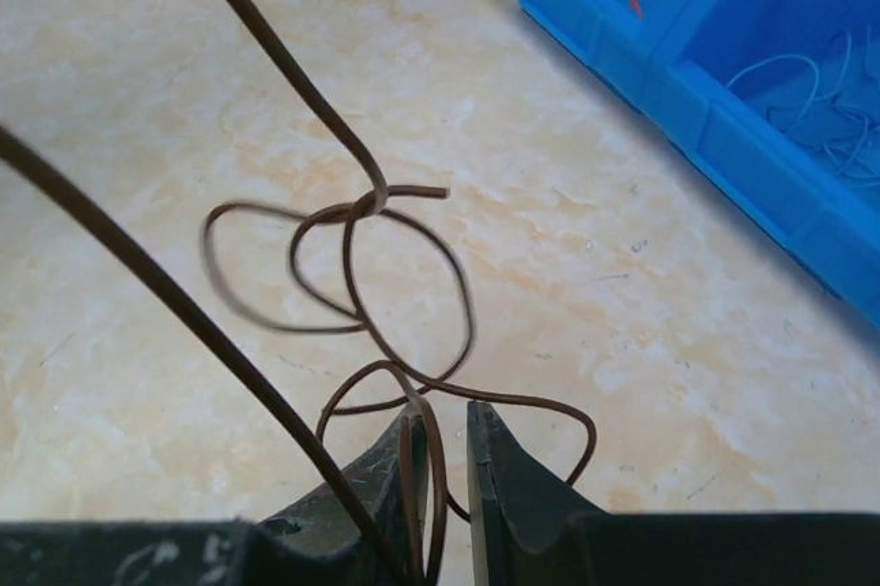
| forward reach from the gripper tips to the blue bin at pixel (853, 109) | 24.2 cm |
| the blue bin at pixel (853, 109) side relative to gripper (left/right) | right |
